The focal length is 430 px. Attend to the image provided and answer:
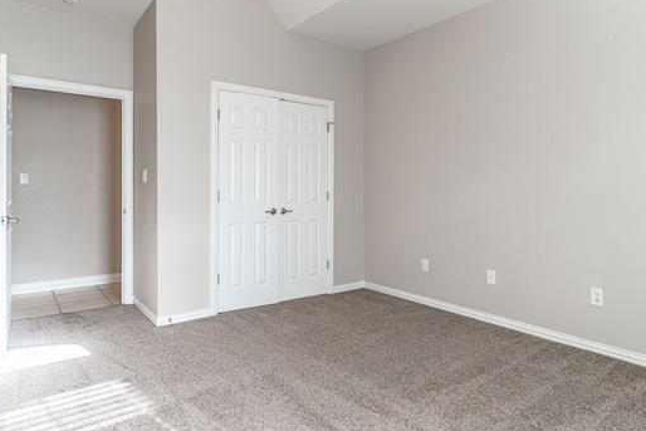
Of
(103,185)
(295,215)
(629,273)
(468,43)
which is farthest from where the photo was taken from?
(103,185)

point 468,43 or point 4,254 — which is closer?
point 4,254

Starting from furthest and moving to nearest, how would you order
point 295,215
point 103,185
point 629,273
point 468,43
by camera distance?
1. point 103,185
2. point 295,215
3. point 468,43
4. point 629,273

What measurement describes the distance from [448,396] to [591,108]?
6.98ft

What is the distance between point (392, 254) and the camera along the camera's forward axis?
4.52m

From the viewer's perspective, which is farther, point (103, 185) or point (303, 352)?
point (103, 185)

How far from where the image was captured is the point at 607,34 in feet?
8.94

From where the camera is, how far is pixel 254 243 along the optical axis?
4128 mm

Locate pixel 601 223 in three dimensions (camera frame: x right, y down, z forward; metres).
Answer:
(1.89, 0.05, 2.83)

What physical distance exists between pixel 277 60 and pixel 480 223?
2436 millimetres

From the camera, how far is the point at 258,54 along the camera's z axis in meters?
4.04

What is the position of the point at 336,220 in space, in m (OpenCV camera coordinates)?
(0.15, 0.05, 4.66)

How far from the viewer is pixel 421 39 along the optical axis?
403 cm

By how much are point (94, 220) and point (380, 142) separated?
3482mm

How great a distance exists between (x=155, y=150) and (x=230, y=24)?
4.36ft

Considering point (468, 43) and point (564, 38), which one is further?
point (468, 43)

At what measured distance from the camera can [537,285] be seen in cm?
323

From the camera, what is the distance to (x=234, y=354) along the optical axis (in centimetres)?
294

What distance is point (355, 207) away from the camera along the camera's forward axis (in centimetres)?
481

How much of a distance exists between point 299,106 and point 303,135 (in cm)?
29

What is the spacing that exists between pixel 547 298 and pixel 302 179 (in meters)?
2.46

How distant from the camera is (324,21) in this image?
12.8 ft

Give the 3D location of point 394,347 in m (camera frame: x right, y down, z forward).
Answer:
(0.50, 0.92, 3.03)
